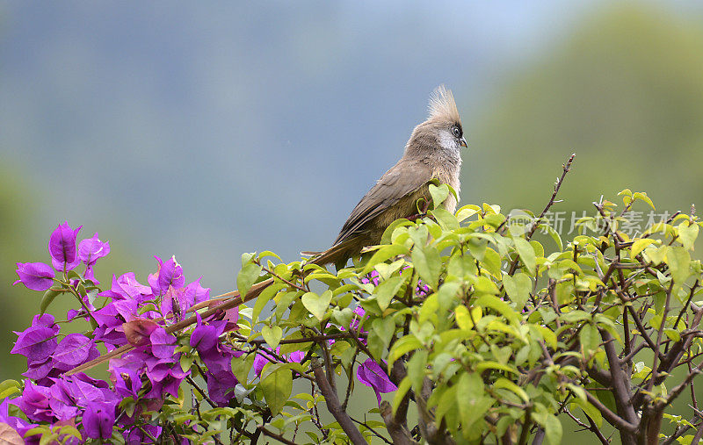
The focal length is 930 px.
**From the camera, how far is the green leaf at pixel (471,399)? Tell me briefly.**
72.9 cm or so.

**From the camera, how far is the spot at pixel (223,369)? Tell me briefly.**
91.7 cm or so.

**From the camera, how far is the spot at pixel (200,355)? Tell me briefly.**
91.5 cm or so.

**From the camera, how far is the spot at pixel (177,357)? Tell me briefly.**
90.5 cm or so.

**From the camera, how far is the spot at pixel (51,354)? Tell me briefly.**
93.8 cm or so.

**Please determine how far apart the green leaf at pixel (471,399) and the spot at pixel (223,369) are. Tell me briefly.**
28.9 cm or so.

